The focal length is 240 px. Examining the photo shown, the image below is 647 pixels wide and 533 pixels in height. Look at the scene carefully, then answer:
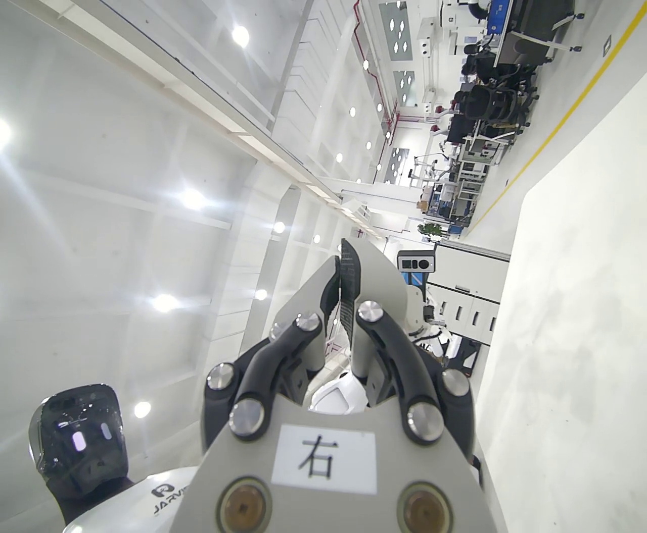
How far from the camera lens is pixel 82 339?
2.511 m

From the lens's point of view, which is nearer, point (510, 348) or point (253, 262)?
point (510, 348)

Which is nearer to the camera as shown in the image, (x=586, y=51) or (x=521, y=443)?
(x=521, y=443)

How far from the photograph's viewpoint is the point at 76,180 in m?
2.150

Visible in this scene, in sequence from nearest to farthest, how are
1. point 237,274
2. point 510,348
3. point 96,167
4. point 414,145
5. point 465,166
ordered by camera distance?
point 510,348, point 96,167, point 237,274, point 465,166, point 414,145

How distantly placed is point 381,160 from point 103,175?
601.7 centimetres

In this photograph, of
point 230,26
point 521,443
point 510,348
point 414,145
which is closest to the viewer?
point 521,443

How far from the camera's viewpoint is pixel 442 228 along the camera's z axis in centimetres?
611.0

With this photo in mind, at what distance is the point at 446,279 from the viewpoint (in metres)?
2.052

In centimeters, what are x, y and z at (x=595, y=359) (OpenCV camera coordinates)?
(28.5, 11.7, 24.1)

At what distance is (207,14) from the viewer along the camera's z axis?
2.595 meters

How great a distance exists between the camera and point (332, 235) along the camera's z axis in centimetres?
633.7

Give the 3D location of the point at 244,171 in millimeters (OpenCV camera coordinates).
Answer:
(-1378, -1315, 3898)

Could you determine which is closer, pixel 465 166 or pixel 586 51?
pixel 586 51

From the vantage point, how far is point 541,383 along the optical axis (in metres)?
0.340

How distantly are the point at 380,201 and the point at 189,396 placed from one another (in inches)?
209.50

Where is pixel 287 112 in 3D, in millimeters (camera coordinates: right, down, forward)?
(-711, -2322, 3993)

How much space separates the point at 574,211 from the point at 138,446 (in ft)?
17.286

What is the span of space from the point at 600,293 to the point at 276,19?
4.899 metres

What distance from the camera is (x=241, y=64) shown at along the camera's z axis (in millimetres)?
3247

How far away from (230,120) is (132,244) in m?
1.924

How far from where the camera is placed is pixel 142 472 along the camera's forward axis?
10.574 feet

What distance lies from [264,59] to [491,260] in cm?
405.0
